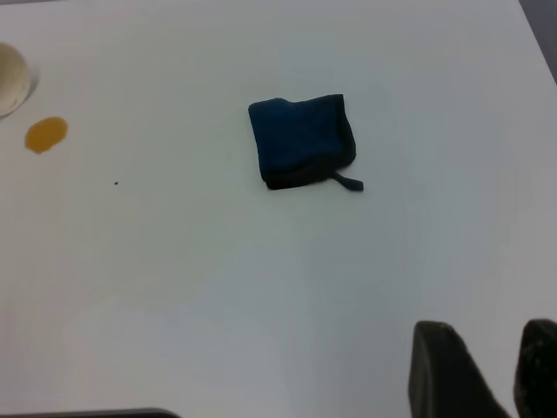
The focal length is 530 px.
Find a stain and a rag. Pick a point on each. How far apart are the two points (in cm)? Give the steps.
Stain: pixel (45, 134), depth ≈ 62.5 cm
Rag: pixel (300, 139), depth ≈ 58.5 cm
Offset across the image ≈ 29.7 cm
Depth offset = 62.5 - 58.5 = 4.0 cm
Total distance = sqrt(offset across the image^2 + depth offset^2) = sqrt(29.7^2 + 4.0^2) = 30.0 cm
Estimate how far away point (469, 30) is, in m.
0.673
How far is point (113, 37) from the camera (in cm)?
70.7
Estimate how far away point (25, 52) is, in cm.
70.0
